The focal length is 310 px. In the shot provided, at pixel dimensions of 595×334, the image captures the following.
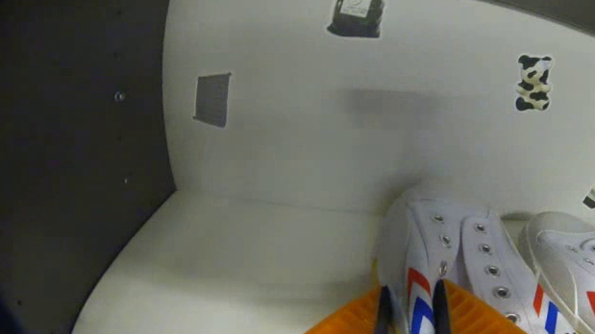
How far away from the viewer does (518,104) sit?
0.19 metres

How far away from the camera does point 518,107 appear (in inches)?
7.48

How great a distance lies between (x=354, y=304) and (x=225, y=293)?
95 mm

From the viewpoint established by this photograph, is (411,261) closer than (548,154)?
Yes

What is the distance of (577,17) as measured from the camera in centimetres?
13.8

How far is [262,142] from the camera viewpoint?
244 mm

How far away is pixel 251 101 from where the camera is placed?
0.739ft

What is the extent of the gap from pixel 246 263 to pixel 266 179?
0.09m

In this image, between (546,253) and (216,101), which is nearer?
(546,253)

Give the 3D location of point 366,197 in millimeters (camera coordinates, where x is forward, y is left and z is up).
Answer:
(257, -58, -30)

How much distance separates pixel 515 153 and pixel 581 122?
7.4 cm

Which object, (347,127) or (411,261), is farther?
(347,127)

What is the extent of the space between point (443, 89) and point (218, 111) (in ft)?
0.56

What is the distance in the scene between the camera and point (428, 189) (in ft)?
0.77

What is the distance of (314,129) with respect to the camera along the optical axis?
0.23 m

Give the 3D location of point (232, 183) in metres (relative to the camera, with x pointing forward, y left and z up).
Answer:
(0.269, 0.059, -0.017)

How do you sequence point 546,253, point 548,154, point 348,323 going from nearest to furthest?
point 348,323 < point 546,253 < point 548,154

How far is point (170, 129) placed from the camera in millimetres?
245

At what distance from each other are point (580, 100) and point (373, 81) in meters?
0.18

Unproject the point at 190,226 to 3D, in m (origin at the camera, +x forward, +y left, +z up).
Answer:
(0.238, 0.090, -0.052)

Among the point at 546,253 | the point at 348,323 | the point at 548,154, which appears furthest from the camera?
the point at 548,154

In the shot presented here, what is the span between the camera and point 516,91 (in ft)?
0.60
